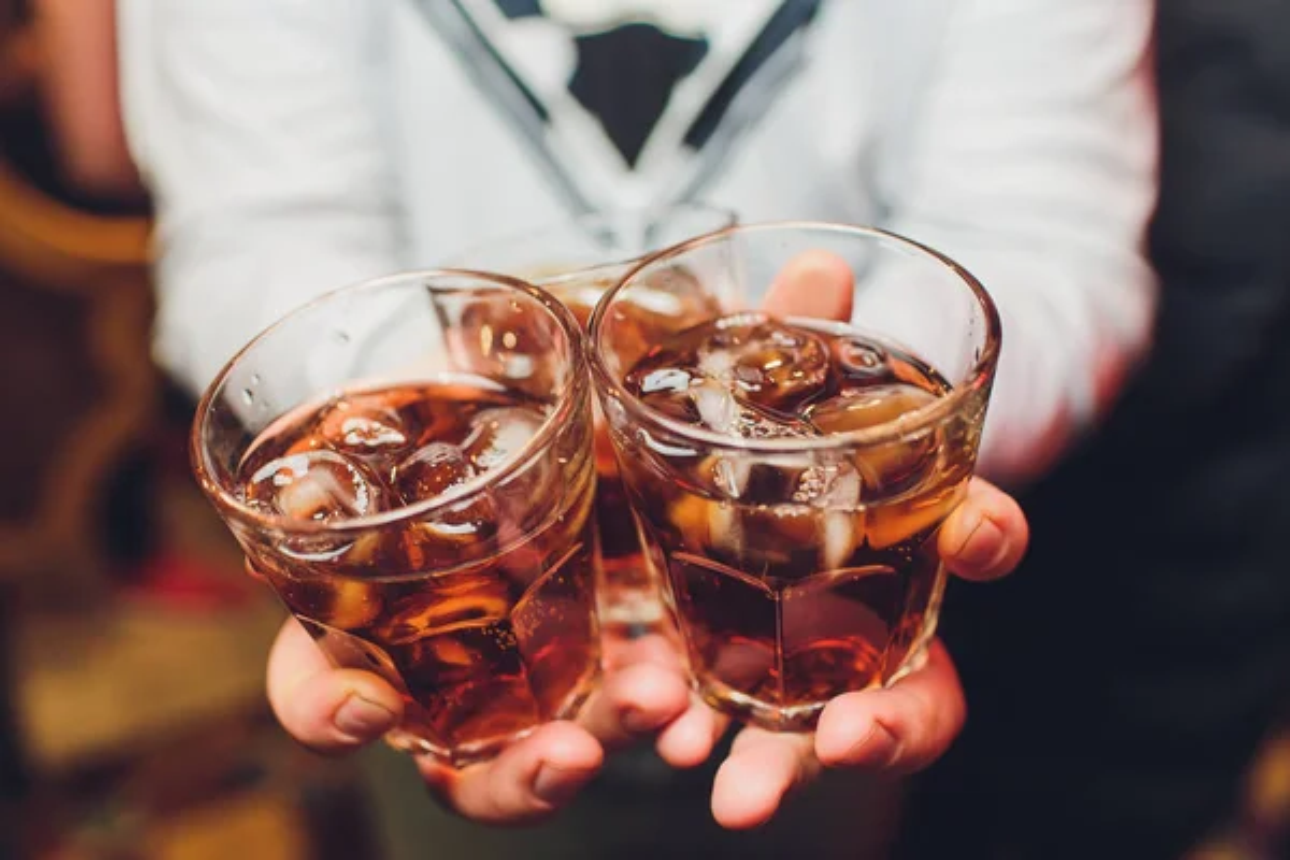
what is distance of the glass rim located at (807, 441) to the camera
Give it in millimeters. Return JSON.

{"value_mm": 342}

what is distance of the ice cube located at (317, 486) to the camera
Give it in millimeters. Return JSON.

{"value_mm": 367}

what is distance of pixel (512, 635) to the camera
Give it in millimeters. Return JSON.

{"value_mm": 385}

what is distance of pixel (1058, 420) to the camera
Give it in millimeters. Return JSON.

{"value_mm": 497}

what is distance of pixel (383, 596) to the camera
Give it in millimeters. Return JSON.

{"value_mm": 360}

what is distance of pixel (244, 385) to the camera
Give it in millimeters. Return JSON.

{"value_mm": 392}

